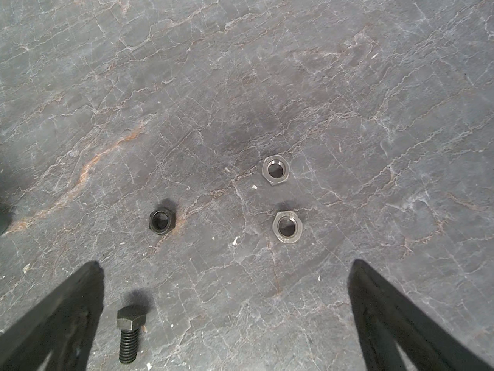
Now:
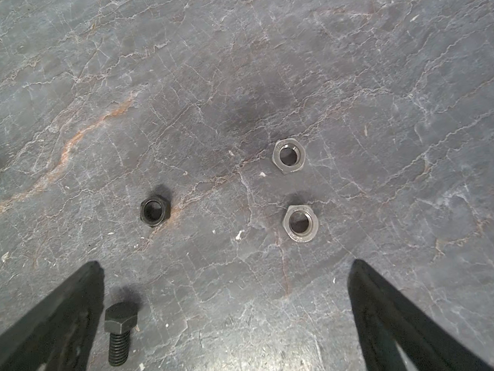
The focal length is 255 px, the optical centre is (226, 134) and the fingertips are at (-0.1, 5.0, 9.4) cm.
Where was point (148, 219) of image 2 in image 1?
[156, 227]
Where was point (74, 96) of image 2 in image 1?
[93, 125]
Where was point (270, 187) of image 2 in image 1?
[261, 198]
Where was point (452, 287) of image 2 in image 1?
[420, 280]
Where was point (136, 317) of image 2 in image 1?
[144, 318]
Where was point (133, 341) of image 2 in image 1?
[142, 342]
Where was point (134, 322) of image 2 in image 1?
[142, 322]
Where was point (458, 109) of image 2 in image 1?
[415, 128]
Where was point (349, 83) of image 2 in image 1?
[324, 108]
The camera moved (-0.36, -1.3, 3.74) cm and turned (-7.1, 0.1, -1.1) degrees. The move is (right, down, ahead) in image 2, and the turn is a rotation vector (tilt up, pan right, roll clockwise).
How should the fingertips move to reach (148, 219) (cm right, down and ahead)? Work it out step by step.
Match in image 1: (156, 227)
Lens distortion: small
With the camera's turn undone = (156, 227) rotated by (7.1, -0.1, 1.1) degrees = (157, 191)
Shift in y = 191 - 219 = -28 px
Pixels from centre = 191 - 134 = 57 px
Depth = (focal length · move down - pixels from centre · move ahead) / shift = (255 · (-1.3) - 57 · 3.74) / (-28) = (-331.5 - 213.18) / (-28) = -544.68 / (-28) = 19.5 cm
Right of the camera ≈ -5.9 cm
Down from the camera ≈ 6.1 cm
From the fingertips = (right, down, depth) - fingertips = (-5.9, 6.1, 19.5) - (-0.1, 5.0, 9.4) = (-5.8, 1.1, 10.1) cm
Would closing now pinch that exact spot? no
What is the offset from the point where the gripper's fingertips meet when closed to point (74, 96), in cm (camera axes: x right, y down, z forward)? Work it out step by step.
Match in image 1: (93, 125)
Lens distortion: small
With the camera's turn undone = (93, 125) rotated by (7.1, -0.1, 1.1) degrees = (91, 90)
Shift in x = 91 - 74 = 17 px
Pixels from centre = 91 - 226 = -135 px
Depth = (focal length · move right - pixels from centre · move ahead) / shift = (255 · (-0.36) - (-135) · 3.74) / 17 = (-91.8 - (-504.9)) / 17 = 413.1 / 17 = 24.3 cm
Right of the camera ≈ -14.5 cm
Down from the camera ≈ -3.4 cm
From the fingertips = (right, down, depth) - fingertips = (-14.5, -3.4, 24.3) - (-0.1, 5.0, 9.4) = (-14.4, -8.4, 14.9) cm
Would closing now pinch that exact spot? no
